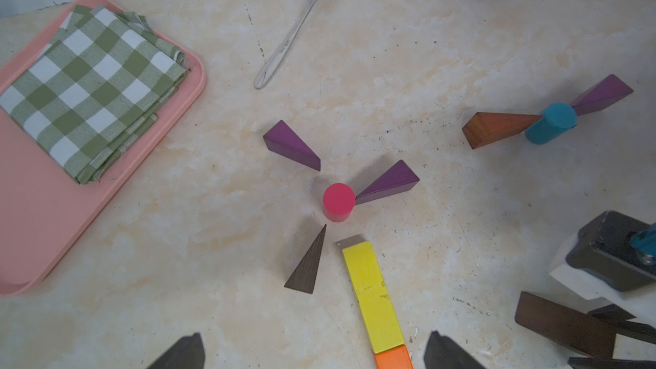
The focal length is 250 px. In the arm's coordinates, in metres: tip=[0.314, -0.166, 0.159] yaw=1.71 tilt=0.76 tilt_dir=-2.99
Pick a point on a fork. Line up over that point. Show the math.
Fork: at (286, 45)
Going straight down, the gripper lands at: (309, 307)
Error right in the image ≈ -0.026 m
Error up in the image ≈ 0.285 m
Image right, in the arm's axes = (cos(yaw), sin(yaw)) = (cos(1.71), sin(1.71)) = (-0.139, 0.990)
Image up, in the arm's axes = (-sin(yaw), cos(yaw)) = (-0.990, -0.139)
Move = error right × image right + error up × image up = -0.026 × (-0.139, 0.990) + 0.285 × (-0.990, -0.139) = (-0.279, -0.065) m
New position = tip + move = (0.314, -0.166) + (-0.279, -0.065) = (0.035, -0.231) m
Distance to move = √((-0.279)² + (-0.065)²) = 0.286 m
Lined up already (within 0.02 m)? 0.286 ≥ 0.02, so no
